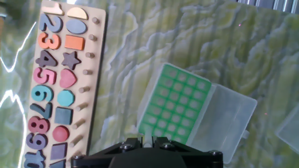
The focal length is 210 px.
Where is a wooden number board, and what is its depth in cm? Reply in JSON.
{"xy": [61, 80], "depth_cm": 47.3}
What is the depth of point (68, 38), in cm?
46.4
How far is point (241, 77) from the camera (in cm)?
47.5
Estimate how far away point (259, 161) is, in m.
0.488
